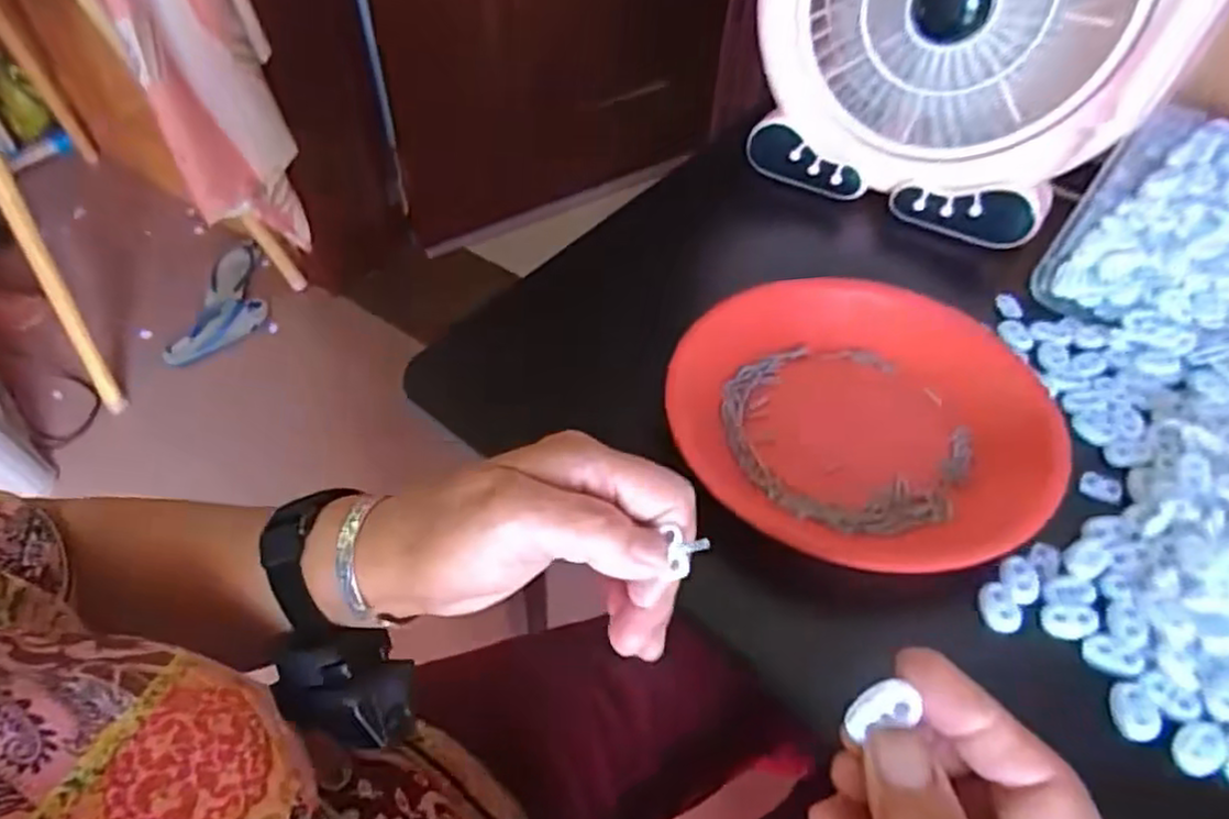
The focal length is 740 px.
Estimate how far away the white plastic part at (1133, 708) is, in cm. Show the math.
Edges: (1137, 682), (1137, 743)
Real size ≈ 2.5 cm
Size in the image = 743 - 682 = 61 px
Distance = focal length · real size / size in the image = 740 · 2.5 / 61 = 30.3 cm
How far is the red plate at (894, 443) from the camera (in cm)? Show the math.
Edges: (668, 426), (1068, 426)
Real size ≈ 21.8 cm
Size in the image = 1068 - 668 = 400 px
Distance = focal length · real size / size in the image = 740 · 21.8 / 400 = 40.3 cm
